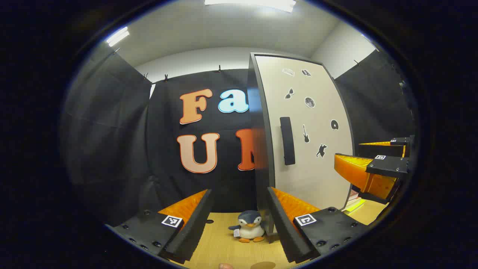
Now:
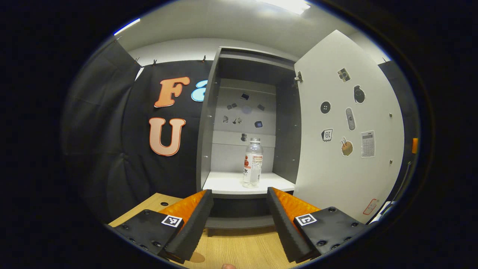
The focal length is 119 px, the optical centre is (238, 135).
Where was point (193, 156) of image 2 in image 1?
[234, 169]
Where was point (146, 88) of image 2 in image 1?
[165, 105]
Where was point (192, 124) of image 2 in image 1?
[226, 137]
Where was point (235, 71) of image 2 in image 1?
hidden
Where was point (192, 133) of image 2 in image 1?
[228, 147]
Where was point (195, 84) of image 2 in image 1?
[219, 95]
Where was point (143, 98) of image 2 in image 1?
[165, 115]
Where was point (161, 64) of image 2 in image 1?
[175, 78]
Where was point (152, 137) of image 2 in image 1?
[184, 156]
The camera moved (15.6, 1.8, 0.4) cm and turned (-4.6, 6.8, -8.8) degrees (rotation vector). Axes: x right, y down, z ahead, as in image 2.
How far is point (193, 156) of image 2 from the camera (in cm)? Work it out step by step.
In image 1: (234, 169)
Lens distortion: too large to triangulate
Depth by eye ≈ 75.9 cm
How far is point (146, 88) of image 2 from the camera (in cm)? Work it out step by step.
In image 1: (165, 105)
Lens distortion: too large to triangulate
Depth by eye ≈ 76.5 cm
